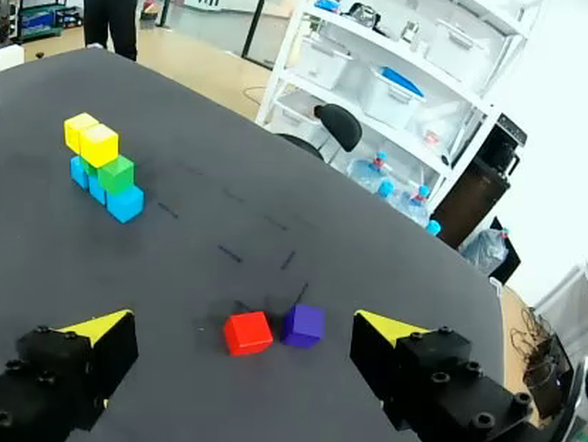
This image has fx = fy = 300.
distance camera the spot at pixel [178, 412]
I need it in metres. 0.19
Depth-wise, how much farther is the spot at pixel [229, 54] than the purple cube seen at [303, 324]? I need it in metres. 2.91
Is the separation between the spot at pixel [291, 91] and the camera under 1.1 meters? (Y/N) N
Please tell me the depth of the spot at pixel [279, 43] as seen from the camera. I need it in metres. 3.02
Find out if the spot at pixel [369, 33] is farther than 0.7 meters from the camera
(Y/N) Y
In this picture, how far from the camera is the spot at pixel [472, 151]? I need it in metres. 1.29
